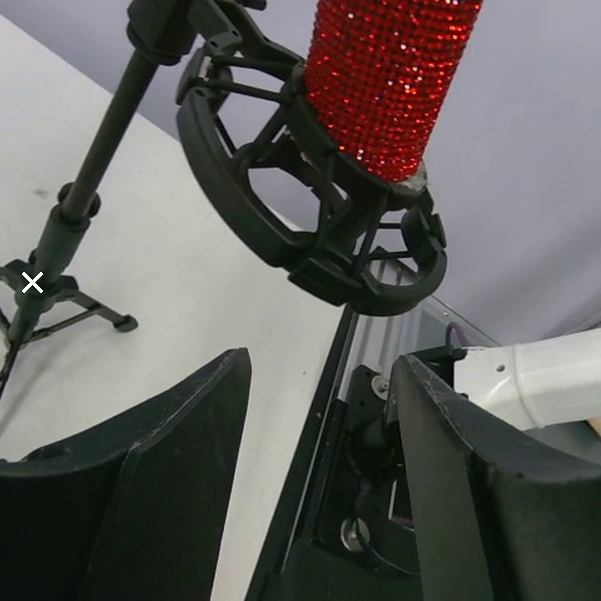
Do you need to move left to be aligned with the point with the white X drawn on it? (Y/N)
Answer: Y
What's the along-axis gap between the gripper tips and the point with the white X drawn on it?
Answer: approx. 11.4 centimetres
